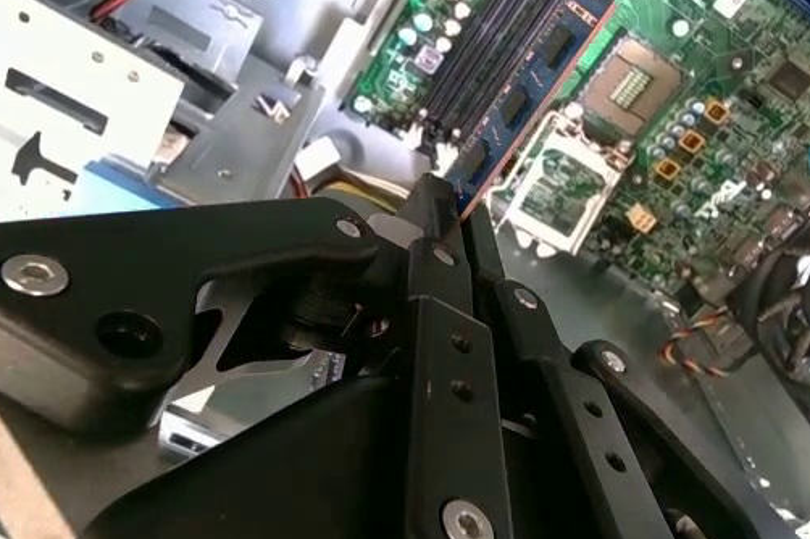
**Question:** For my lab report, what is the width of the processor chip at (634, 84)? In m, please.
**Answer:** 0.038

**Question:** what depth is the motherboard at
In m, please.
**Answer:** 0.313

